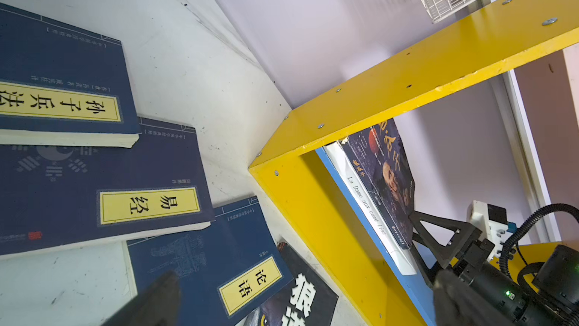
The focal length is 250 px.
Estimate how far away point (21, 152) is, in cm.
21.3
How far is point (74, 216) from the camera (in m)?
0.221
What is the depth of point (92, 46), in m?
0.281
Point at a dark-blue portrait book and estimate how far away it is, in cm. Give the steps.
Position in the image: (50, 198)
Edge pixels: (70, 147), (86, 245)
Span in the image = √((86 - 70)² + (245 - 147)²) = 99 px
True span ≈ 8.7 cm
Depth = focal length × true span / span in the image = 250 × 8.7 / 99 = 22.0 cm
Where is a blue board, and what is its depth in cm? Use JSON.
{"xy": [420, 293], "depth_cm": 47.5}
